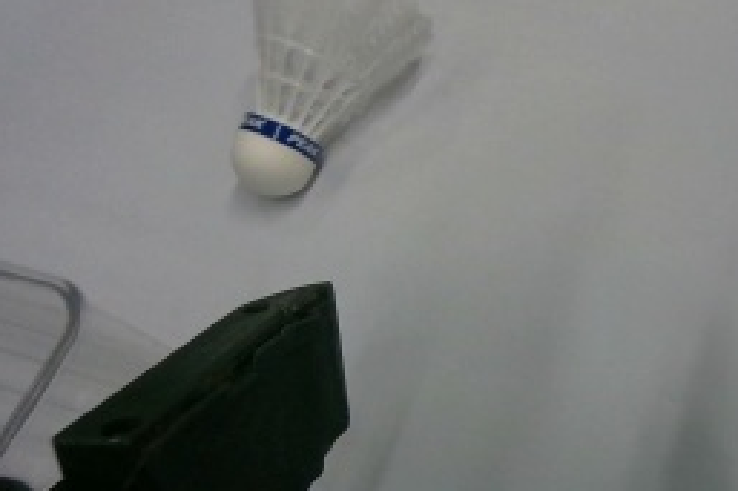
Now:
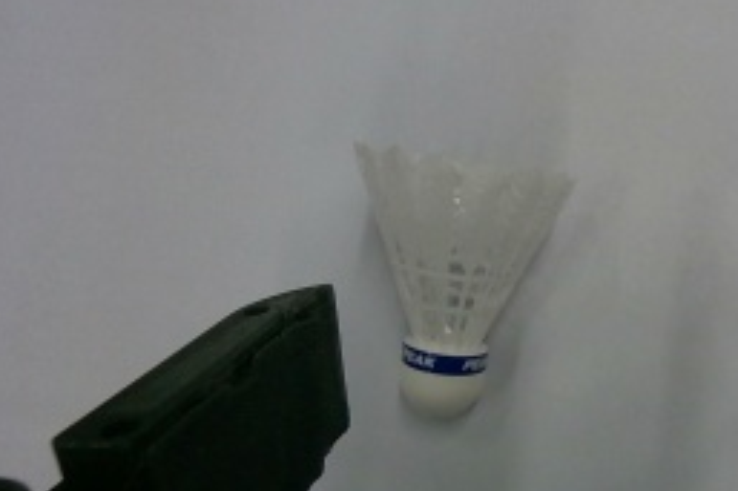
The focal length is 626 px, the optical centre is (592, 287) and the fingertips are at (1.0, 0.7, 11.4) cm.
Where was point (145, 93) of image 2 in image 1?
out of view
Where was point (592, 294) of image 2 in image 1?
[432, 138]
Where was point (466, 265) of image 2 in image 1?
[337, 50]
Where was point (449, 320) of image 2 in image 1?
[300, 96]
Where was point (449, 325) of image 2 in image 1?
[297, 101]
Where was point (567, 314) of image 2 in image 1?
[405, 149]
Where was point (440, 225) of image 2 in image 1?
[326, 2]
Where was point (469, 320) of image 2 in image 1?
[318, 103]
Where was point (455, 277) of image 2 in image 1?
[323, 56]
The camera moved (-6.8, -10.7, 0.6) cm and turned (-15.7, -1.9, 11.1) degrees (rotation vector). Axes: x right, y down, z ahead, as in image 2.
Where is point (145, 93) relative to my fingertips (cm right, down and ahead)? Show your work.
In image 1: out of view, so can't triangulate
Estimated depth ≈ 23.8 cm
Right of the camera ≈ -17.2 cm
Down from the camera ≈ -7.5 cm
Offset = (right, down, depth) - fingertips = (-17.2, -7.5, 23.8) - (1.0, 0.7, 11.4) = (-18.2, -8.2, 12.4) cm
Would the fingertips close on that exact spot? no
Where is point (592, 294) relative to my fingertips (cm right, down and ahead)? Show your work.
In image 1: (432, 138)
Lens distortion: small
With the camera's turn undone = (432, 138) rotated by (15.7, 1.9, -11.1) degrees = (393, -21)
Parallax in y = -21 - 294 = -315 px
Pixels from centre = -21 - 287 = -308 px
Depth = (focal length · move down - pixels from centre · move ahead) / parallax = (626 · (-10.7) - (-308) · 0.6) / (-315) = (-6698.2 - (-184.8)) / (-315) = -6513.4 / (-315) = 20.7 cm
Right of the camera = (x - centre x) · depth / focal length = (592 - 592) · 20.7 / 626 = 0.0 cm
Down from the camera = (y - centre y) · depth / focal length = (294 - 287) · 20.7 / 626 = 0.2 cm
Offset = (right, down, depth) - fingertips = (0.0, 0.2, 20.7) - (1.0, 0.7, 11.4) = (-1.0, -0.5, 9.3) cm
Would the fingertips close on that exact spot? no
